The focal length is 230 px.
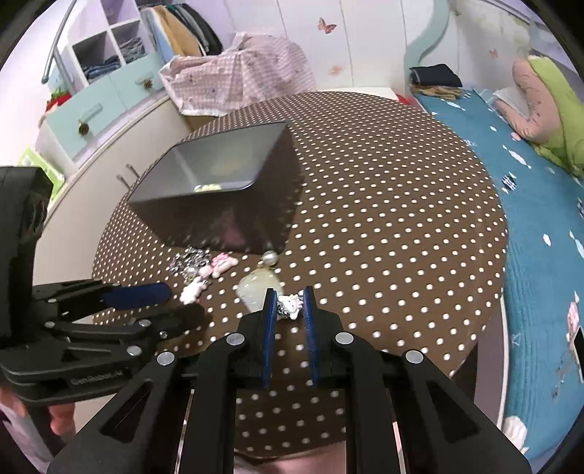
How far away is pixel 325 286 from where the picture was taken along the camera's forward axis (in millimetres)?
153

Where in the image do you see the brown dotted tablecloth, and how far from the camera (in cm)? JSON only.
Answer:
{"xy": [383, 219], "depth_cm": 17.3}

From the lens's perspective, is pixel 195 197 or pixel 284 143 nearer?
pixel 195 197

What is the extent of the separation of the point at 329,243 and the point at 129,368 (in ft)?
0.51

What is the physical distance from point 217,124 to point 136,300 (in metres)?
0.41

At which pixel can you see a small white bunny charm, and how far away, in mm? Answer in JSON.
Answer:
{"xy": [290, 305], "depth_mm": 140}

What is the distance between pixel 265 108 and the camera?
406 millimetres

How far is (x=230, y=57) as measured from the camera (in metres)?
0.69

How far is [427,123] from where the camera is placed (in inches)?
9.88

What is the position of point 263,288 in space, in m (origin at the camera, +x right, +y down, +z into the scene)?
(-0.017, 0.032, 0.151)

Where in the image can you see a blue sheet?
[540,219]

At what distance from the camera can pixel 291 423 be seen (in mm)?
102

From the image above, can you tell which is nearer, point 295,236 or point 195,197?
point 195,197

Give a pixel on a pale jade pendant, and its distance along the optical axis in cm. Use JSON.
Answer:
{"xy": [256, 290], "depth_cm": 15.3}

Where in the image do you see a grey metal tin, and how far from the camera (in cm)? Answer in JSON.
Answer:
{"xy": [219, 204], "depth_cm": 14.3}

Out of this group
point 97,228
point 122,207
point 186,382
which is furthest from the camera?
point 97,228

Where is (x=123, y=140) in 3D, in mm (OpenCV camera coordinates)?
(-696, -431, 694)

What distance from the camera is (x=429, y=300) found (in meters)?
0.12

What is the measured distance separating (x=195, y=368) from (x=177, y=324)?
0.06 m

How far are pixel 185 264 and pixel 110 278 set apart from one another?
134 millimetres

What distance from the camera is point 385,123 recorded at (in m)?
0.27

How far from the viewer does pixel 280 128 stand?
0.18 meters

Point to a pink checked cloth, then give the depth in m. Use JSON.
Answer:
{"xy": [237, 73], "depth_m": 0.736}
